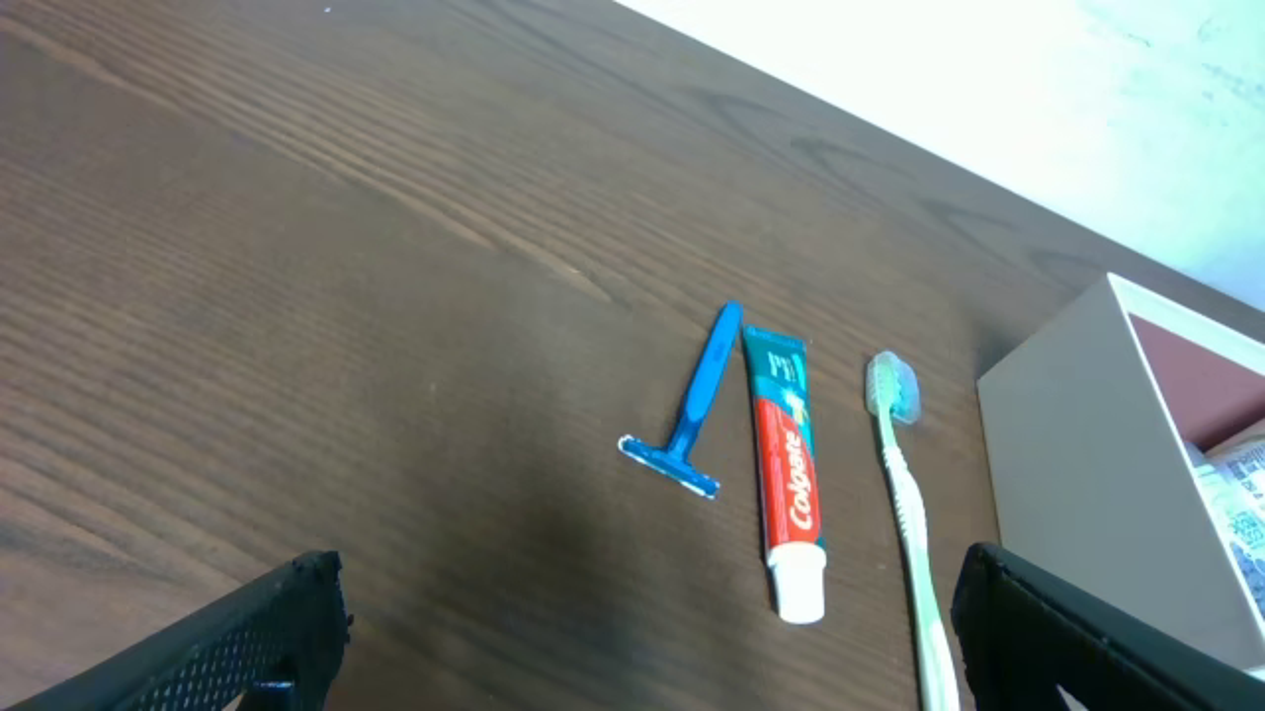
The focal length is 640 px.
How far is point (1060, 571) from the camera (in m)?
0.258
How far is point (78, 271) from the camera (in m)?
0.233
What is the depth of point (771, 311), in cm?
35.3
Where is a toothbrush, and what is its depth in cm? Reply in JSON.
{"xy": [894, 403], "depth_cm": 32.2}
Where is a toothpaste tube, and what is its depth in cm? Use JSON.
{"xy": [775, 352], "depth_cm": 31.9}
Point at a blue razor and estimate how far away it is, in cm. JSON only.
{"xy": [665, 461], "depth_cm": 26.1}
